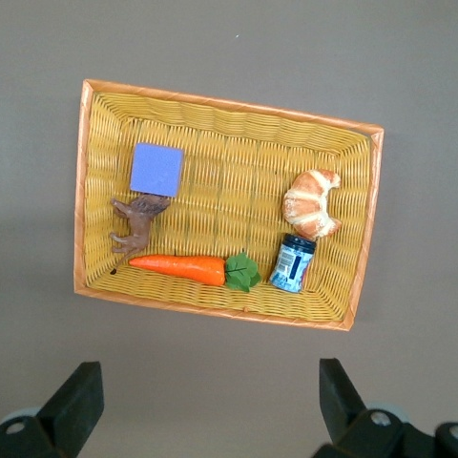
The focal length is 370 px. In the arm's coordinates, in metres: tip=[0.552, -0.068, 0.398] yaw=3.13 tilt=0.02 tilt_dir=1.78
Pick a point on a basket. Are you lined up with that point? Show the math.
Basket: at (246, 150)
Going straight down, the gripper lands at: (225, 233)
Error right in the picture: about 0.033 m
Error up in the picture: about 0.122 m
Picture right, in the arm's axes = (cos(yaw), sin(yaw)) = (cos(3.13), sin(3.13)) = (-1.000, 0.012)
Picture up, in the arm's axes = (-sin(yaw), cos(yaw)) = (-0.012, -1.000)
Move = error right * picture right + error up * picture up = 0.033 * (-1.000, 0.012) + 0.122 * (-0.012, -1.000) = (-0.034, -0.122) m
Target = tip + move = (0.552, -0.068) + (-0.034, -0.122) = (0.518, -0.190) m
Distance to move = sqrt((-0.034)^2 + (-0.122)^2) = 0.127 m
Lined up (within 0.02 m)? 0.127 >= 0.02, so no
